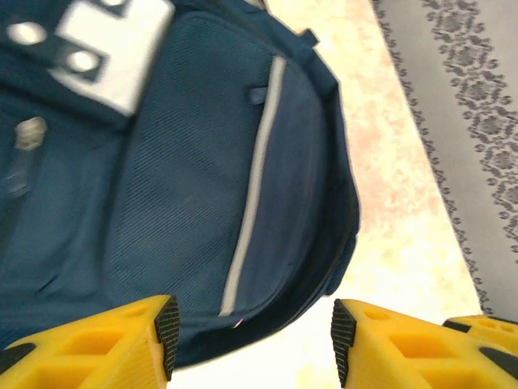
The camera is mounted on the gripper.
Prompt: Horizontal direction for moving the large navy blue fabric backpack @ (175, 162) to the zipper @ (29, 133)? (left/right)
[A] right
[B] left
Response: B

Prompt: Determine whether a 9.6 cm forward translation of the gripper moves the fingertips beyond the point level with the zipper @ (29, 133).
[A] No
[B] Yes
Response: A

